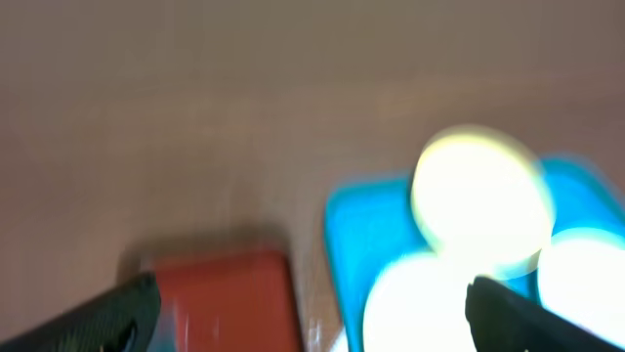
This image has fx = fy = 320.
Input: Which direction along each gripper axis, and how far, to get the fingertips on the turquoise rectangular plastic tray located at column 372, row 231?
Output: Right 80 millimeters, down 184 millimeters, forward 284 millimeters.
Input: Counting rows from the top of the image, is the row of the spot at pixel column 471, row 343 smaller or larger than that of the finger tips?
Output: Larger.
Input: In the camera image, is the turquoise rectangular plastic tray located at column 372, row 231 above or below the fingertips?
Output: Above.
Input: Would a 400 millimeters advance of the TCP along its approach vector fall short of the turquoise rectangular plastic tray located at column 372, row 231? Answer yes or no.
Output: No.
